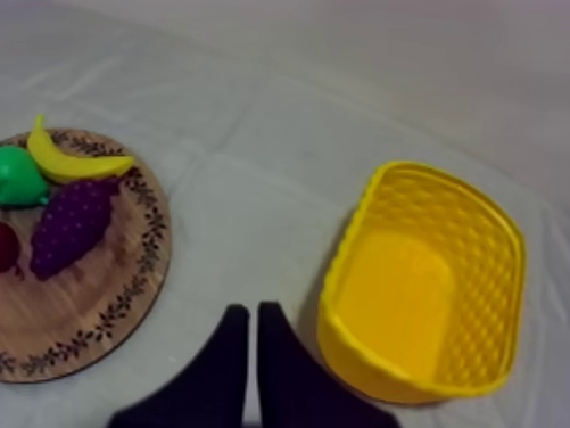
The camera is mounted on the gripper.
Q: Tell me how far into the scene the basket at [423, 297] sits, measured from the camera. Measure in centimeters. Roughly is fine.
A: 46 cm
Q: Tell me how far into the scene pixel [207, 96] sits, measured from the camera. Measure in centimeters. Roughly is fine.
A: 57 cm
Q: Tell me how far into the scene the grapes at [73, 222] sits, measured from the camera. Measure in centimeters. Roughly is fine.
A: 38 cm
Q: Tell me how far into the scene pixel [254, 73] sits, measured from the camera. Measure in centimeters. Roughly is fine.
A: 61 cm
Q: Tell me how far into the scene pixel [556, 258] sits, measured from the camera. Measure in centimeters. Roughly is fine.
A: 54 cm
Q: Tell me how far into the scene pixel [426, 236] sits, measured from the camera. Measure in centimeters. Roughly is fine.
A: 49 cm
